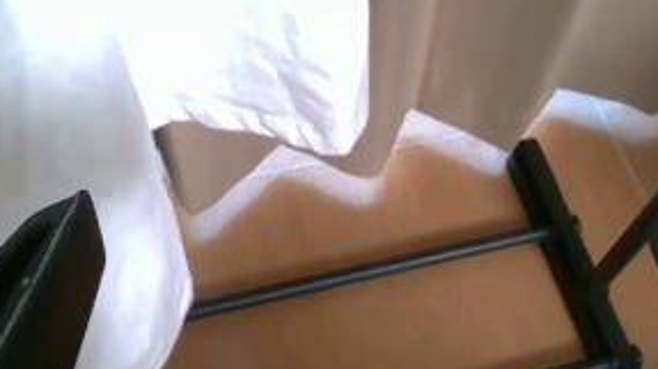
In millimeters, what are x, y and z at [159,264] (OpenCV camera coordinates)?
(-89, 43, 395)

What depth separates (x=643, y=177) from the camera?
0.930m

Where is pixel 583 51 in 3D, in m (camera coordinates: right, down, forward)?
(0.299, -0.155, 0.895)

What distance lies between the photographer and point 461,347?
80.1 cm

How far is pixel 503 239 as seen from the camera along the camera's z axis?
2.815 feet

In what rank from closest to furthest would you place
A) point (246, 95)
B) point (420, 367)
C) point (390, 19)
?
1. point (246, 95)
2. point (390, 19)
3. point (420, 367)

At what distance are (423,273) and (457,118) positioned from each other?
0.634ft

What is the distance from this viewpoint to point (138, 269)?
37.4 centimetres

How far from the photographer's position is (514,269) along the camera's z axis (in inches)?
33.59

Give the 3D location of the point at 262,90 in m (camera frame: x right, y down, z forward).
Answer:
(-0.042, -0.059, 0.484)

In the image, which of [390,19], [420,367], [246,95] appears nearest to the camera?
[246,95]

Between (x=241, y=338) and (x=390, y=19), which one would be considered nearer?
(x=390, y=19)

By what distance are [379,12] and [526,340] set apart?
394 millimetres

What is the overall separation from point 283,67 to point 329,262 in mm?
430

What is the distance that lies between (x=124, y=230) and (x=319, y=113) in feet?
0.587

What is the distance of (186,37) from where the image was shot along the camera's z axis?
45.3cm

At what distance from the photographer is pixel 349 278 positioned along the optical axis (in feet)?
2.711

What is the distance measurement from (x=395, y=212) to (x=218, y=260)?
0.707 ft

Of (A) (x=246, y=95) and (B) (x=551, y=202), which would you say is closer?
(A) (x=246, y=95)

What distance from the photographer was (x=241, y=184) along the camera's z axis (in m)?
0.908

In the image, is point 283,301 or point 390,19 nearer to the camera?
point 390,19

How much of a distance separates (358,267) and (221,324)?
0.165 meters

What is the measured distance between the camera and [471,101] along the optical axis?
0.875 meters
